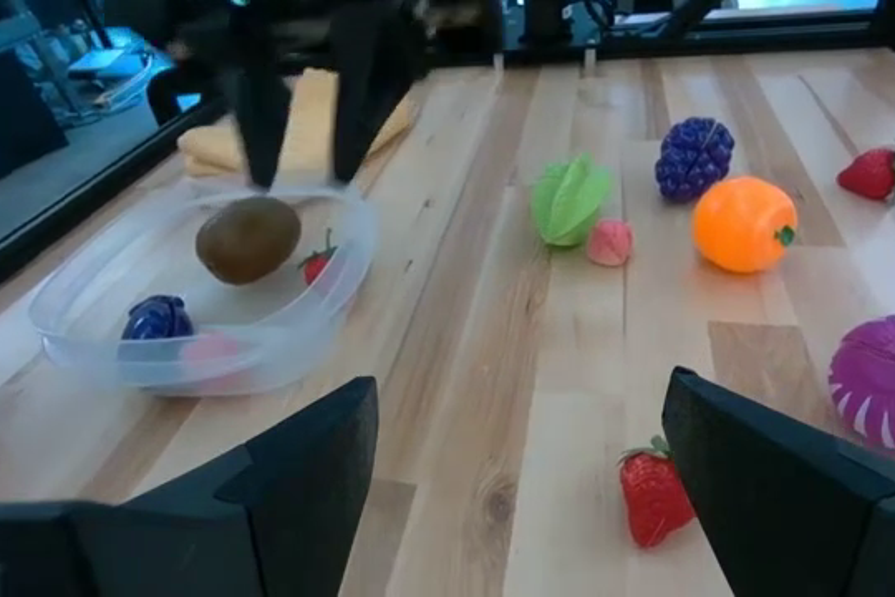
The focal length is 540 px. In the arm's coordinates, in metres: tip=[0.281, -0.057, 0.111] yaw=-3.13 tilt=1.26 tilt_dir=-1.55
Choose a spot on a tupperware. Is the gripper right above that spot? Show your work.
Tupperware: pixel (183, 339)
Where the gripper would land: below the picture
Offset right in the picture ≈ -0.147 m
Offset up in the picture ≈ 0.112 m
Picture right, in the arm's axes = (cos(yaw), sin(yaw)) = (cos(-3.13), sin(-3.13)) = (-1.000, -0.012)
Picture up, in the arm's axes = (-sin(yaw), cos(yaw)) = (0.012, -1.000)
Move = offset right * picture right + offset up * picture up = -0.147 * (-1.000, -0.012) + 0.112 * (0.012, -1.000) = (0.148, -0.110) m
Goal = tip + move = (0.281, -0.057) + (0.148, -0.110) = (0.429, -0.167) m
Distance to move = sqrt(0.148^2 + (-0.110)^2) = 0.184 m
Lined up (within 0.02 m)? 0.184 >= 0.02, so no
